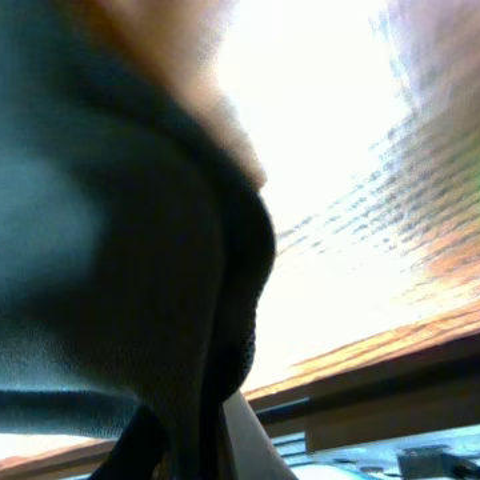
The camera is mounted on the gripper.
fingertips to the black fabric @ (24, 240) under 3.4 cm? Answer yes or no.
no
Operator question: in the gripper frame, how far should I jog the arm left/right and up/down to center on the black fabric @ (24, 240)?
left: 4.2 cm and up: 2.5 cm
